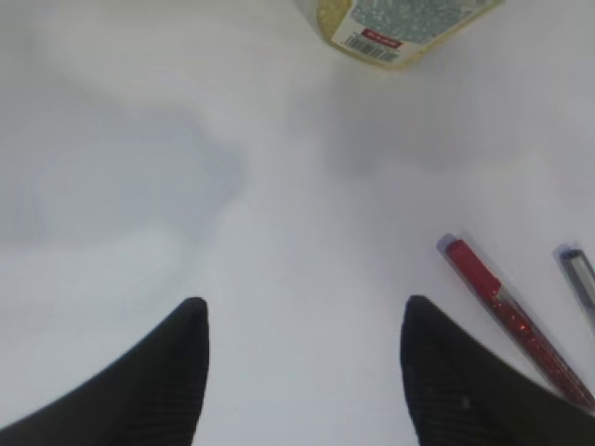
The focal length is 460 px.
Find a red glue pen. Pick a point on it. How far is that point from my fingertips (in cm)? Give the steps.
Where the fingertips would meet: pixel (306, 328), depth ~ 12.0 cm
Red glue pen: pixel (510, 320), depth ~ 24.7 cm
Forward = object depth - fingertip depth = 24.7 - 12.0 = 12.7 cm
Right of the fingertips ~ 11.2 cm
Down from the fingertips ~ 2.8 cm
Distance = sqrt(forward**2 + right**2 + down**2) = sqrt(12.7**2 + 11.2**2 + 2.8**2) = 17.2 cm
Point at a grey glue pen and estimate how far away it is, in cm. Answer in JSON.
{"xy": [580, 280], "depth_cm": 25.4}
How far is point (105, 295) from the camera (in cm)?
22.5
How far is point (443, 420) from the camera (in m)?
0.09
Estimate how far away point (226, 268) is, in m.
0.23
